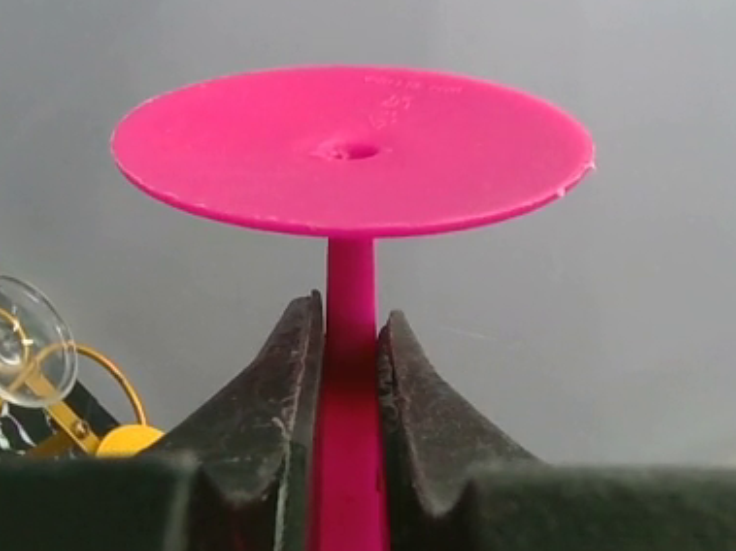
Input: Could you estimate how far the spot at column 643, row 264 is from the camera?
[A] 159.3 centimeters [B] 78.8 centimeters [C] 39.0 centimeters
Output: [B]
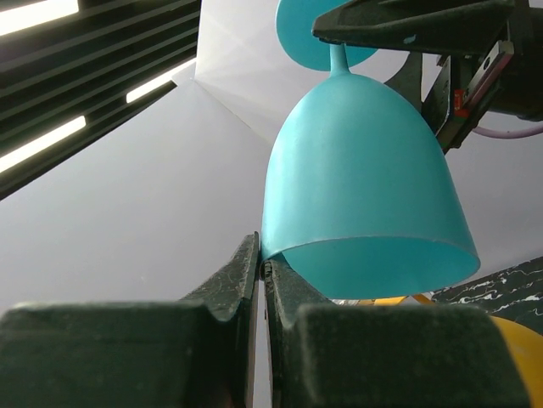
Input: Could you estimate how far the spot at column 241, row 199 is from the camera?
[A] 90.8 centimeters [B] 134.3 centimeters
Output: [A]
